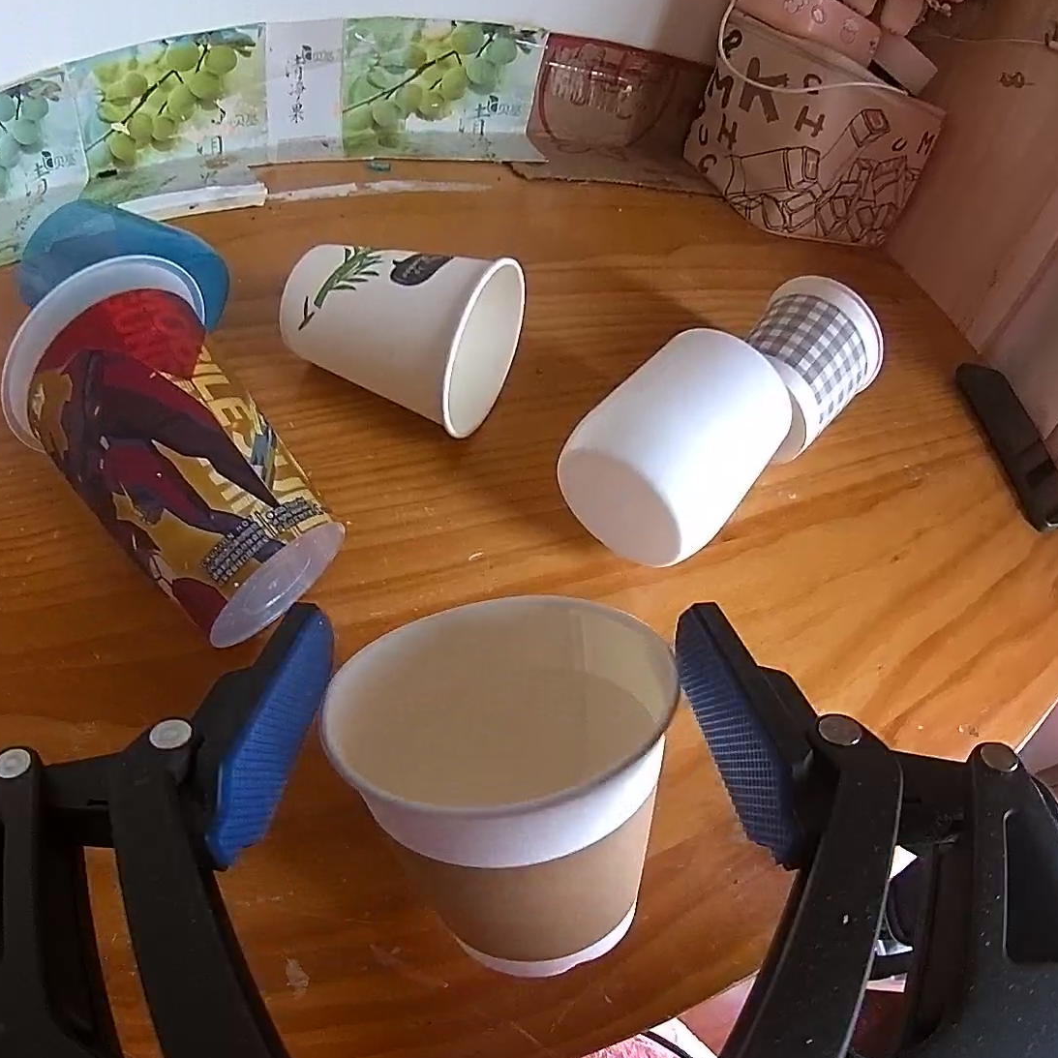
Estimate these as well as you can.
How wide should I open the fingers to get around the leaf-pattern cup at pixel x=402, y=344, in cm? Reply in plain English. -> From the image, the width of the leaf-pattern cup at pixel x=402, y=344 is estimated at 5.7 cm.
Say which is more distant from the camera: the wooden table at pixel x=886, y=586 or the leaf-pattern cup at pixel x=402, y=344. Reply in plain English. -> Given the wooden table at pixel x=886, y=586 and the leaf-pattern cup at pixel x=402, y=344, the farther one from the lens is the wooden table.
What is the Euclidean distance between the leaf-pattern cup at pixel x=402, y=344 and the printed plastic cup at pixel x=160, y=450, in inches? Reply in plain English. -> Measured point to point, the leaf-pattern cup at pixel x=402, y=344 and the printed plastic cup at pixel x=160, y=450 are 3.6 in apart.
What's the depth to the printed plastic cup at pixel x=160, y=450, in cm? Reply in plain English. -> The printed plastic cup at pixel x=160, y=450 is at a depth of 14.3 cm.
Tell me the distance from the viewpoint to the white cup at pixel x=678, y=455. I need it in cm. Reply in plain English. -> The camera sees the white cup at pixel x=678, y=455 at a depth of 19.1 cm.
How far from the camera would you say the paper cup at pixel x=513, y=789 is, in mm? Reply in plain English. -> The paper cup at pixel x=513, y=789 sits 78 mm from the camera.
